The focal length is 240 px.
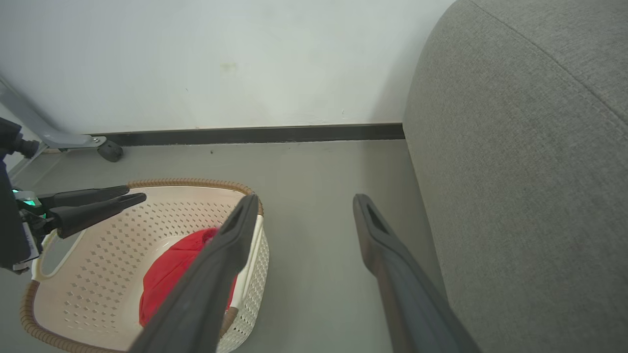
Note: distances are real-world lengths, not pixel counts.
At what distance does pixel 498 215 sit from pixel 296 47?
43.9 centimetres

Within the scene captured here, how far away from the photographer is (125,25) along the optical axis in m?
0.452

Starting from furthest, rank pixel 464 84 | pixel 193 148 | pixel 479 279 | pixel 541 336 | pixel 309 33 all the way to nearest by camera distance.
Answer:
pixel 193 148 > pixel 309 33 > pixel 464 84 > pixel 479 279 > pixel 541 336

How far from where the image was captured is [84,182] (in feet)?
2.074

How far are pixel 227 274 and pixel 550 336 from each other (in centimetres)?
18.3

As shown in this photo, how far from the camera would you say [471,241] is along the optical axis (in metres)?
0.221

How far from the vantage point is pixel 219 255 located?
0.077 m

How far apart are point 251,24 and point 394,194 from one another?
0.422m

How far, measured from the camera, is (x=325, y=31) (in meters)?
0.427

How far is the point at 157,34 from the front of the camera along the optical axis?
0.460 metres

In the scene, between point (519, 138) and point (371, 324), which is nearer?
point (519, 138)

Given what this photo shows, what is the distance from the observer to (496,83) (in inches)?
8.00

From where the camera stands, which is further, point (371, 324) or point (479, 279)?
point (371, 324)

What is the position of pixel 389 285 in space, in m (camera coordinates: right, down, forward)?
(0.022, 0.027, 0.071)

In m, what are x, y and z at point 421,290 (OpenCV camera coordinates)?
(0.029, 0.026, 0.066)

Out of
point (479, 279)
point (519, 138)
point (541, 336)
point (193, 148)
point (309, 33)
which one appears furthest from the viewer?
point (193, 148)

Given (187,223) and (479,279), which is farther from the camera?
(187,223)

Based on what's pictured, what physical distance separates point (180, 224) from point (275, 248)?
0.185 meters

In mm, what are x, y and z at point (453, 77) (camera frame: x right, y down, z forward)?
(157, -135, 270)

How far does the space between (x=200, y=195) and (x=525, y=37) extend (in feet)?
1.428

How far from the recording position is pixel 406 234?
1.431 ft

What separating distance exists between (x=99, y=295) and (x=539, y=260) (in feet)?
1.793

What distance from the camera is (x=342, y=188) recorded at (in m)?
0.520
